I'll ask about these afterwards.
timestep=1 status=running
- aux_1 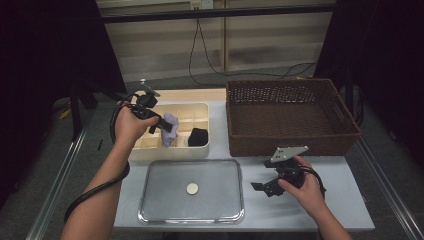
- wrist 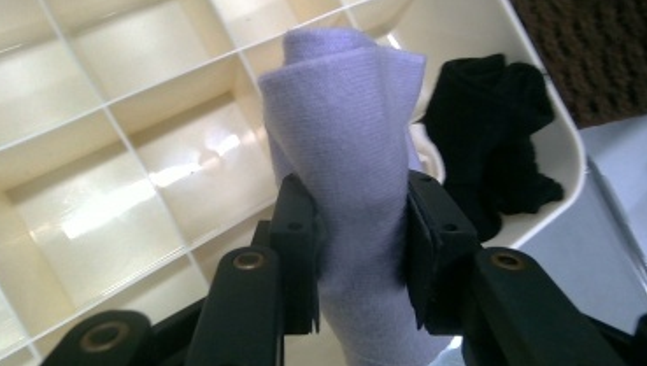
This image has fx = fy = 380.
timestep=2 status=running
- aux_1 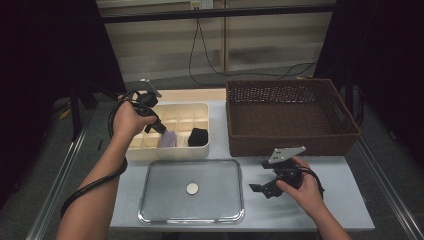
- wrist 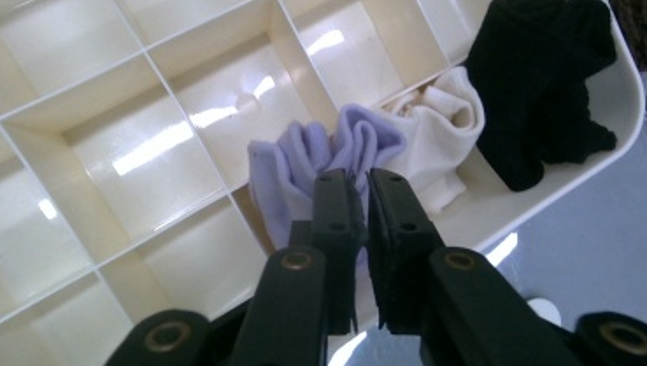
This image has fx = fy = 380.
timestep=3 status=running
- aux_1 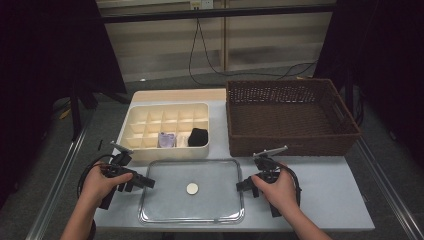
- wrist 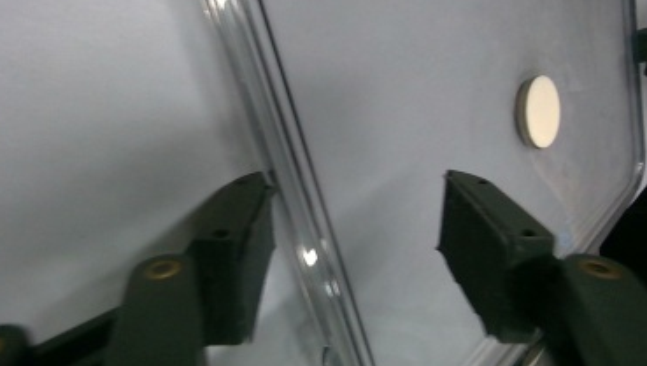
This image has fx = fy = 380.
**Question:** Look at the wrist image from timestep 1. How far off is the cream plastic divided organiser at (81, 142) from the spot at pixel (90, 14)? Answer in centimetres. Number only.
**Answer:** 6.9

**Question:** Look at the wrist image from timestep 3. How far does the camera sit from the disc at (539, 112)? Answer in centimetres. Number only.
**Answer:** 18.5

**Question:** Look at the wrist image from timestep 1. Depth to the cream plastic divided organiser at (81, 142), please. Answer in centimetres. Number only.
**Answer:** 16.2

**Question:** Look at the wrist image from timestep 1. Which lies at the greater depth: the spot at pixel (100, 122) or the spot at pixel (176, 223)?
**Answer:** spot at pixel (176, 223)

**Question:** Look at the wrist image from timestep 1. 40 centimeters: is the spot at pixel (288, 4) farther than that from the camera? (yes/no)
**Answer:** No.

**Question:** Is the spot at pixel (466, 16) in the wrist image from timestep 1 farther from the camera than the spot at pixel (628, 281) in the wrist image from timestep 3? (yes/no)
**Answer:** Yes.

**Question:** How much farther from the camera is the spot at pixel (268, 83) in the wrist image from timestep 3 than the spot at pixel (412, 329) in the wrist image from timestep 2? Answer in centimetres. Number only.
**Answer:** 2.1

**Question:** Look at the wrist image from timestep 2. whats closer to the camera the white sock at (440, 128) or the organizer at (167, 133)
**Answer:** white sock

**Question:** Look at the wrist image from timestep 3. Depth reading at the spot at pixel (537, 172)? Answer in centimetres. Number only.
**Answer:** 19.9

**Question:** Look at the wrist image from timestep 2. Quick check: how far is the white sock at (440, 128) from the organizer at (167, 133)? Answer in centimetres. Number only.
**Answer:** 13.2

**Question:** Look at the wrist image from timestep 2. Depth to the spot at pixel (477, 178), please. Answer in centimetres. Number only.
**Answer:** 19.3

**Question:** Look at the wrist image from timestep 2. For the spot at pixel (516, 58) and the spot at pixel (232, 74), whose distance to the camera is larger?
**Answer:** spot at pixel (232, 74)

